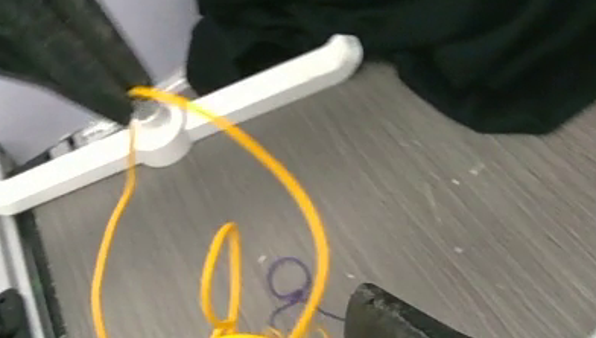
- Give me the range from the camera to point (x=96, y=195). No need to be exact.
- 23 inches
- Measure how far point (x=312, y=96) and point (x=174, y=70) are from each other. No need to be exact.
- 8 inches
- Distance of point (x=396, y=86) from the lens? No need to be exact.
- 22 inches
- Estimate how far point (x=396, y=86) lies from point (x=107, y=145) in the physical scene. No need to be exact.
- 10 inches
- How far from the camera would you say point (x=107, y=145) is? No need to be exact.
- 23 inches
